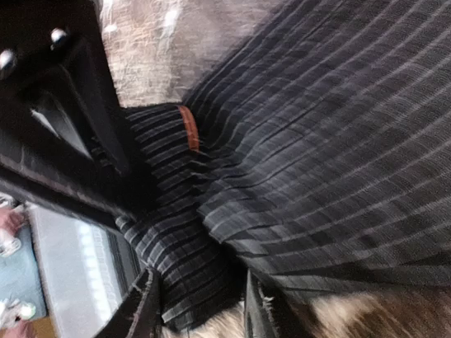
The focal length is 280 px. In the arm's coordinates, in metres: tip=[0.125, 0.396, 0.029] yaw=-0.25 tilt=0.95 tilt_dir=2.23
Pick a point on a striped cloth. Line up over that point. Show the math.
Striped cloth: at (331, 173)
Where the gripper would land: (202, 292)
Gap right in the image ≈ 0.040 m
Gap up in the image ≈ 0.043 m
Image right, in the arm's axes = (cos(yaw), sin(yaw)) = (cos(-0.25), sin(-0.25)) = (0.969, -0.247)
Image up, in the arm's axes = (-sin(yaw), cos(yaw)) = (0.247, 0.969)
Move = gap right · image right + gap up · image up = 0.040 · (0.969, -0.247) + 0.043 · (0.247, 0.969) = (0.049, 0.032) m
Target = tip + move = (0.125, 0.396) + (0.049, 0.032) = (0.174, 0.428) m
Length of the move = √(0.049² + 0.032²) = 0.059 m
Lined up before the move (within 0.02 m)? 0.059 ≥ 0.02, so no
